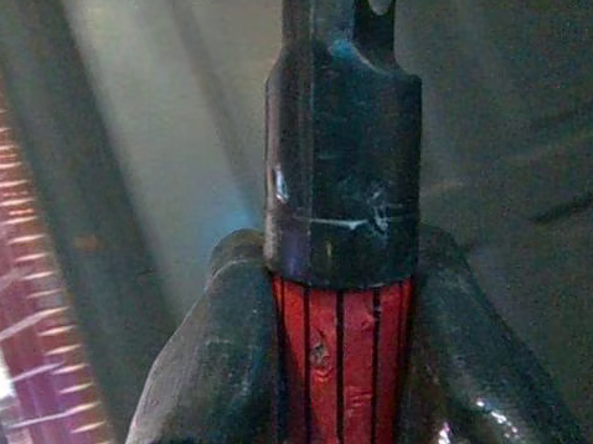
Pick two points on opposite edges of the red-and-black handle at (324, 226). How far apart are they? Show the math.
True span ≈ 2.1 cm
Edge pixels: (266, 225), (416, 228)
Span in the image = √((416 - 266)² + (228 - 225)²) = 150 px
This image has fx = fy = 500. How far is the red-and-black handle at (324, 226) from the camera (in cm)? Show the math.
Depth = focal length × true span / span in the image = 500 × 2.1 / 150 = 7.0 cm
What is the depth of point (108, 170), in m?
0.60
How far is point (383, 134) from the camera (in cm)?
6.8
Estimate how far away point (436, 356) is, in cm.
6.3
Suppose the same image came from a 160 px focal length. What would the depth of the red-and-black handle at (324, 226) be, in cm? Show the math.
Depth = focal length × true span / span in the image = 160 × 2.1 / 150 = 2.2 cm
